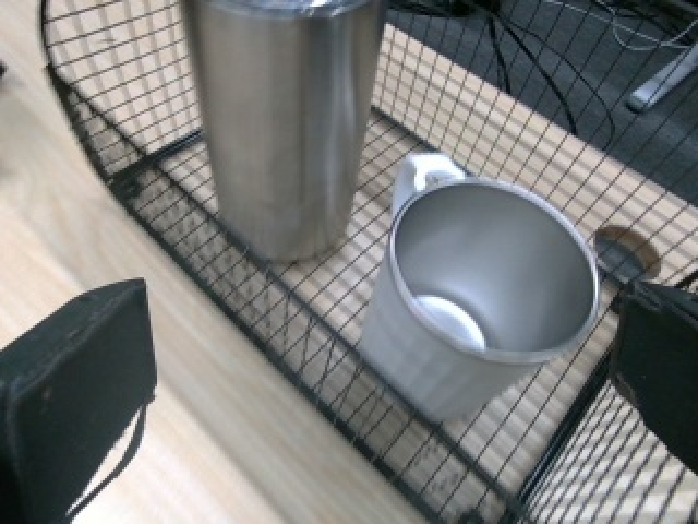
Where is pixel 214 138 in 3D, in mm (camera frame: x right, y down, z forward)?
(-64, -59, 225)

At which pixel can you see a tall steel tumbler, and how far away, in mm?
[286,121], 201 mm

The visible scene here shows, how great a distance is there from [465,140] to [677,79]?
61.91 inches

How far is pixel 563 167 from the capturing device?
1.275 feet

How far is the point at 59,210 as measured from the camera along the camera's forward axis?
1.023 ft

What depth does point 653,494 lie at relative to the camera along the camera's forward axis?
0.854ft

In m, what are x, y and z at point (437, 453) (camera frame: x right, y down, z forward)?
(0.048, 0.103, 0.257)

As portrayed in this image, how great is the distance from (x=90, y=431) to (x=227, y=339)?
0.708 ft

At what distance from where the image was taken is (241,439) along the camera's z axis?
0.249 m

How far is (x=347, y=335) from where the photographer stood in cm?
28.7

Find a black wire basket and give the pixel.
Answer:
[315, 317]

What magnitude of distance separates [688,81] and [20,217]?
1945mm

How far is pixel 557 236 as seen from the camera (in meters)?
0.210

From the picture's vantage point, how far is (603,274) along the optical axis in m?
0.332

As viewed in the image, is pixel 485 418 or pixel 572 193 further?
pixel 572 193

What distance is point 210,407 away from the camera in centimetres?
25.6

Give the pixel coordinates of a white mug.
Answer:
(483, 295)

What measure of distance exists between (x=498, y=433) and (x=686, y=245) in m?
0.221

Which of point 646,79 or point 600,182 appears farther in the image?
point 646,79

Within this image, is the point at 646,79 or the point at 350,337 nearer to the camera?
the point at 350,337
